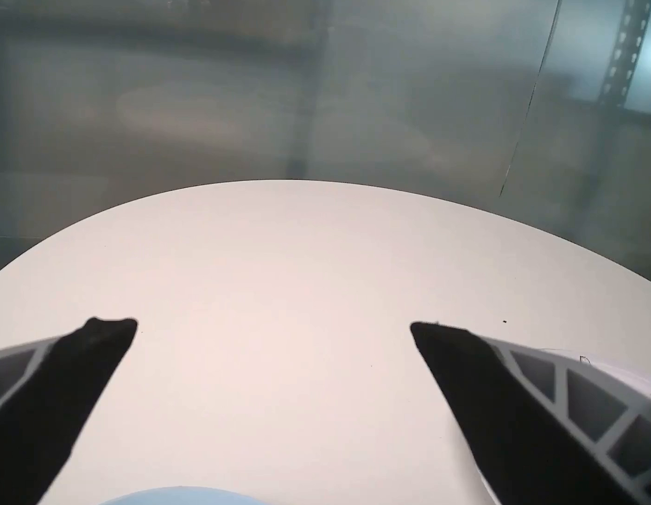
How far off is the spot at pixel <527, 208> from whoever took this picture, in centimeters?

I'd estimate 106.9 cm.

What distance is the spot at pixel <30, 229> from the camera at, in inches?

31.7 in, roughly.

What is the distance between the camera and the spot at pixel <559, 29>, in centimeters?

I'd say 86.8 cm.

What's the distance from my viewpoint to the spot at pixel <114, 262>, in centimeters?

Estimated at 45.0 cm.

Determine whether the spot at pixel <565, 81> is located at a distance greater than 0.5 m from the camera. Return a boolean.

true

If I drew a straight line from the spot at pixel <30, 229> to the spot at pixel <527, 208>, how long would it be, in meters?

About 1.086 m.

